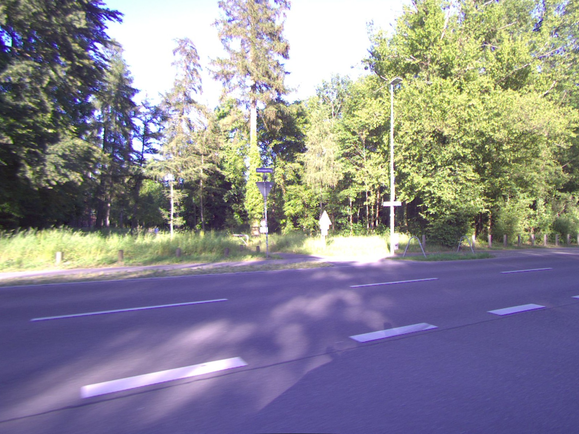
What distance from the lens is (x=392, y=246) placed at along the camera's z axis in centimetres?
1955

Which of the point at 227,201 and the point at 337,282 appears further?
the point at 227,201

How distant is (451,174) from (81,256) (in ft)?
62.5

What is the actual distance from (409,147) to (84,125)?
28.5 metres

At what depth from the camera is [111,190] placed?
4406cm

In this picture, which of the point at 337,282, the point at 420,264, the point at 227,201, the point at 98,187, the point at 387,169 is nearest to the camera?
the point at 337,282

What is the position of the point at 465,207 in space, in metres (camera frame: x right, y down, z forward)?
(9.84, -0.54, 19.65)

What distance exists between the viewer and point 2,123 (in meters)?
14.1

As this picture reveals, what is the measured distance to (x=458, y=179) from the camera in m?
18.7

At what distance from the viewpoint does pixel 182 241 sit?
49.1 feet

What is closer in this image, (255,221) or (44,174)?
(44,174)

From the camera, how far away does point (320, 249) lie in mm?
19169

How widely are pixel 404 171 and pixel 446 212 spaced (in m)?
3.58

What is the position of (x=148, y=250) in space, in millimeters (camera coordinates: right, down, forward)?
(-5615, 1263, 14321)

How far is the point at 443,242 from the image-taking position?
20910mm

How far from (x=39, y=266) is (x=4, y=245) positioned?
6.71 ft

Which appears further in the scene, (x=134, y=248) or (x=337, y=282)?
(x=134, y=248)

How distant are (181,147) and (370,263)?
11.4 meters

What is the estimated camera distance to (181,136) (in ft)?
58.6

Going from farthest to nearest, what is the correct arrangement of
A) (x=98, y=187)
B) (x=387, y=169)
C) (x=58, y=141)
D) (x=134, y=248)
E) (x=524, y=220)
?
(x=98, y=187), (x=524, y=220), (x=387, y=169), (x=58, y=141), (x=134, y=248)

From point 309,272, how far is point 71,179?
13069mm

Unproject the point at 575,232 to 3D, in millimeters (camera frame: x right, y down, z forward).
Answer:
(23134, 1181, 28215)

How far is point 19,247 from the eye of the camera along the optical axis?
40.8 feet
